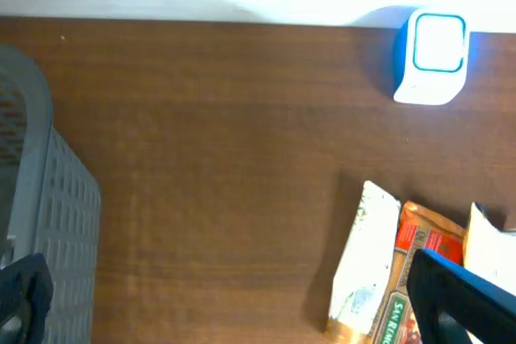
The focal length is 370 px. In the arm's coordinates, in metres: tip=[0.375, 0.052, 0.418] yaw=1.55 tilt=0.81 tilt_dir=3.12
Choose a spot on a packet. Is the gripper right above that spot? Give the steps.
Packet: at (361, 276)
Spot straight below the gripper: (230, 275)
Offset right in the image ≈ 0.170 m
Offset up in the image ≈ 0.001 m
Image right, in the arm's axes = (cos(yaw), sin(yaw)) = (cos(1.55), sin(1.55)) = (0.021, 1.000)
Image up, in the arm's axes = (-sin(yaw), cos(yaw)) = (-1.000, 0.021)
Move = offset right * image right + offset up * image up = 0.170 * (0.021, 1.000) + 0.001 * (-1.000, 0.021) = (0.003, 0.170) m
Target = tip + move = (0.375, 0.052) + (0.003, 0.170) = (0.378, 0.222) m
Length of the move = sqrt(0.003^2 + 0.170^2) = 0.170 m
Lined up (within 0.02 m)? 0.170 >= 0.02, so no
